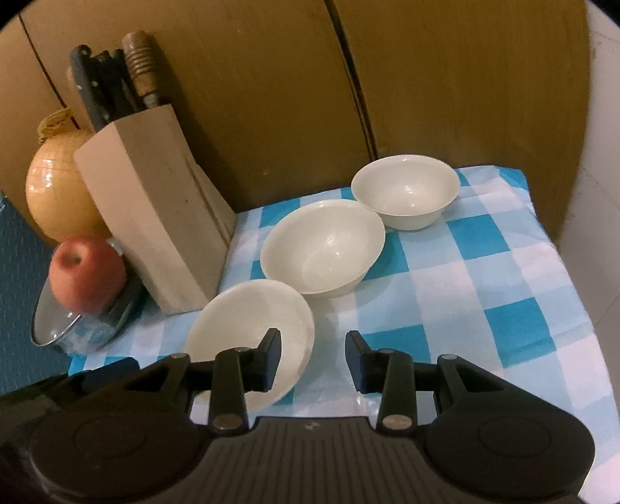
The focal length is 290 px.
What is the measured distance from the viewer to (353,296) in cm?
26.2

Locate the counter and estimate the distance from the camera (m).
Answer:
[484, 279], 0.229 m

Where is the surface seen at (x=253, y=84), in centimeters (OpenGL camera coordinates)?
(-6.7, 20.9, -27.5)

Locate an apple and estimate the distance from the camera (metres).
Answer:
[87, 271], 0.203 metres

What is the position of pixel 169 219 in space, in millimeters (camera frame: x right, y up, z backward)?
(-137, 48, -253)

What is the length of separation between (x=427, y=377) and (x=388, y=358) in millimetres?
15

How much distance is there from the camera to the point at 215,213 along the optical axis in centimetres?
34.2

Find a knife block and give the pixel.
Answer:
(155,209)

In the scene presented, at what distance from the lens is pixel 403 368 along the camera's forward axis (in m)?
0.083

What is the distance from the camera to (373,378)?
3.82 inches

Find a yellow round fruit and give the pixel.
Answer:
(58,194)

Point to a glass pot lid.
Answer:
[66, 326]

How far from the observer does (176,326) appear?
0.991 feet

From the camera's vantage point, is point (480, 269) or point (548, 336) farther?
point (480, 269)

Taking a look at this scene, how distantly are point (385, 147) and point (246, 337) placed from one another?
0.272 meters

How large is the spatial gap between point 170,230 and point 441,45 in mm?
348

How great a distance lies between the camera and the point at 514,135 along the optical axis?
28.9 centimetres

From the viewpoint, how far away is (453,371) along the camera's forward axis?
0.248 ft

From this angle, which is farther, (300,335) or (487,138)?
(487,138)

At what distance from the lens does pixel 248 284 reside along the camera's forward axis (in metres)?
0.246

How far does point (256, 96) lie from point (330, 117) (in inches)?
3.58
